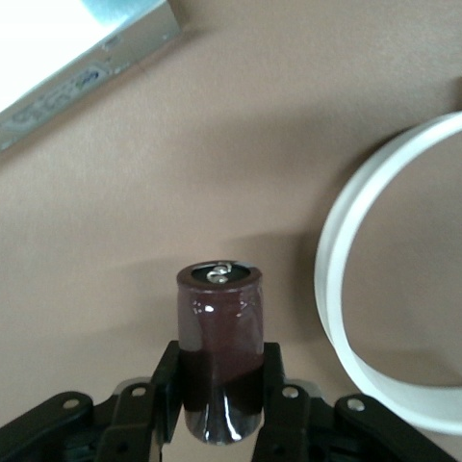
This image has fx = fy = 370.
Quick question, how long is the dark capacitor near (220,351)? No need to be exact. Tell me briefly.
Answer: About 6 cm.
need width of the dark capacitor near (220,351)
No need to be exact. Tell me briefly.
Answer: roughly 3 cm
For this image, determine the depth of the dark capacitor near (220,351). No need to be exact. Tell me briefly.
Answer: About 12 cm from the camera.
